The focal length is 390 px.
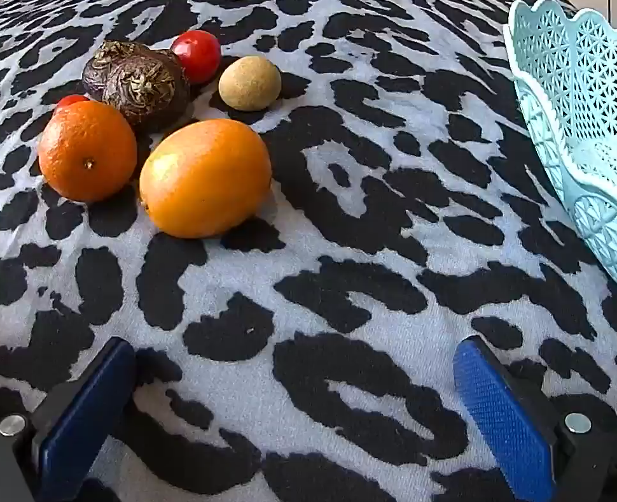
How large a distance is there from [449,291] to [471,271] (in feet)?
0.041

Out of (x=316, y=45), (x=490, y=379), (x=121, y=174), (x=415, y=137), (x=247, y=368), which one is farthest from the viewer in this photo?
(x=316, y=45)

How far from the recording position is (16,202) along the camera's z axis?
13.8cm

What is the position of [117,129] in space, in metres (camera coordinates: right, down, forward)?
(-0.070, -0.044, 0.127)

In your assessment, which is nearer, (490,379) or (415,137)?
(490,379)

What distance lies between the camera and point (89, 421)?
0.245 feet

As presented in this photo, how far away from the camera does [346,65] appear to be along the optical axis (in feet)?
0.627

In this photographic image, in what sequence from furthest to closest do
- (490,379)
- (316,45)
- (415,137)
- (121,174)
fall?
1. (316,45)
2. (415,137)
3. (121,174)
4. (490,379)

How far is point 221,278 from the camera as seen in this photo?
124 mm

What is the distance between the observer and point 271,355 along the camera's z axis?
11.1 cm

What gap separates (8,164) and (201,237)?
0.123 m

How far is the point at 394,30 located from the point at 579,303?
0.625 feet

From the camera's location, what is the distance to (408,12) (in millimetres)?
231

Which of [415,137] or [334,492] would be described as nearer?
[334,492]

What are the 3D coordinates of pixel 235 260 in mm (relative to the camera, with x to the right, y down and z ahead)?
(-24, 3, 128)

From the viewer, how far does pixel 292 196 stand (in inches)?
5.64

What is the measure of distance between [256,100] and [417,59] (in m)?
0.101

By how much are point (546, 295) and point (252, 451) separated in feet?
0.362

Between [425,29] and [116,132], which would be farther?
[425,29]

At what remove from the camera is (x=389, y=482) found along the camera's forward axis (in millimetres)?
91

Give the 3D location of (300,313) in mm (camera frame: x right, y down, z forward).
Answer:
(-2, 19, 118)

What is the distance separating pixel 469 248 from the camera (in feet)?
0.434

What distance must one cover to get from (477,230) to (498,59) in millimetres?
144
